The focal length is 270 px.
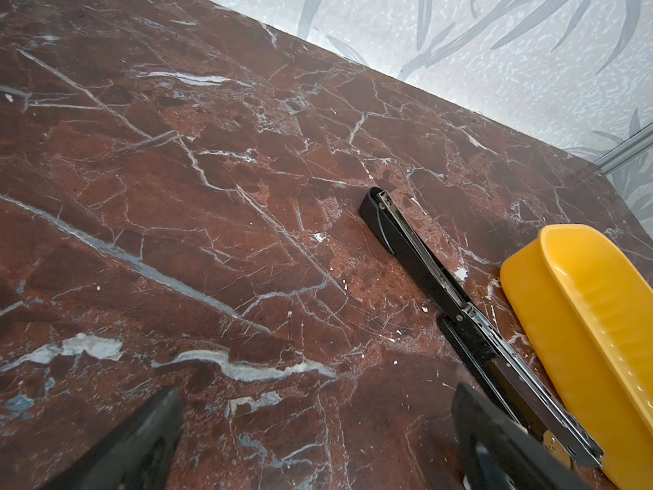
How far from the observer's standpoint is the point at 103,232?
19.6 centimetres

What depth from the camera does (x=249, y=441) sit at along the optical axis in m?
0.17

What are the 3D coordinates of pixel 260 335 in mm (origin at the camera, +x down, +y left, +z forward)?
(64, 49, 205)

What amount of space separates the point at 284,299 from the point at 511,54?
61.6 cm

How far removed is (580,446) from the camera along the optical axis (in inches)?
8.88

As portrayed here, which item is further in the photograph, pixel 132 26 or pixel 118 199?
pixel 132 26

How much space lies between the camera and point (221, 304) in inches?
8.04

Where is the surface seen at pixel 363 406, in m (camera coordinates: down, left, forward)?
(0.114, -0.028, 0.209)

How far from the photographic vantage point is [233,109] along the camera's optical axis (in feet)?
1.02

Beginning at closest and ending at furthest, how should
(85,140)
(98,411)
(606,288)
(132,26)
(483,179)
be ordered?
(98,411) → (85,140) → (132,26) → (606,288) → (483,179)

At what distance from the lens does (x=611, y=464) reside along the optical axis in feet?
0.81

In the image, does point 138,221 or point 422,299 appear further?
point 422,299

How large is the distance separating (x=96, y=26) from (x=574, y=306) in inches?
21.84

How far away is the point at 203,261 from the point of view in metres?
0.21

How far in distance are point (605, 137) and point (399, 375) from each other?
841mm

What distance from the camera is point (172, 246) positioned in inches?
8.29

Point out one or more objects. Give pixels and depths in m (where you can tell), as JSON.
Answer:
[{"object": "black stapler", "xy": [426, 272], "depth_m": 0.268}, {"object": "yellow tray", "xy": [604, 339]}]

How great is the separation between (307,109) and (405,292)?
252 mm
